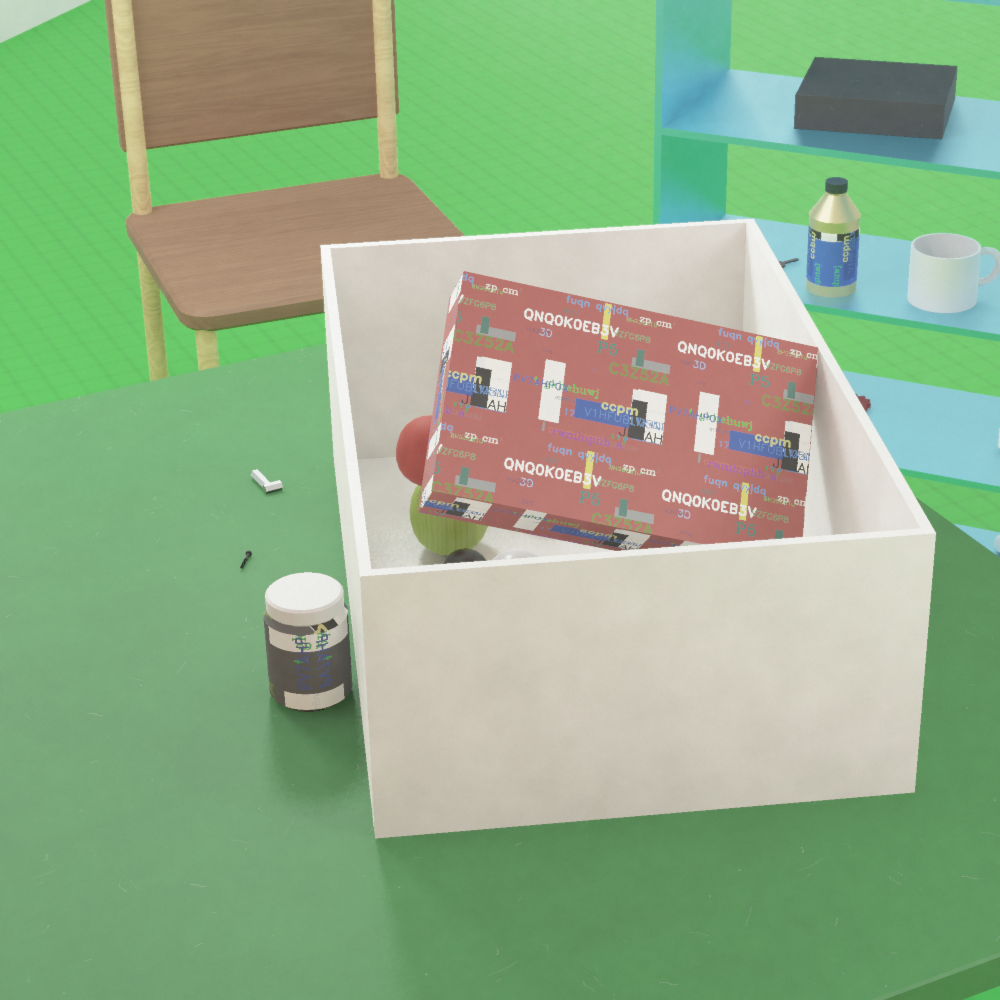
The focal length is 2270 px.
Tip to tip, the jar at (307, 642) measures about 0.11 metres.
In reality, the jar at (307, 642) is 0.06 metres wide.
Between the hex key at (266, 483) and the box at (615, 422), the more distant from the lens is the hex key.
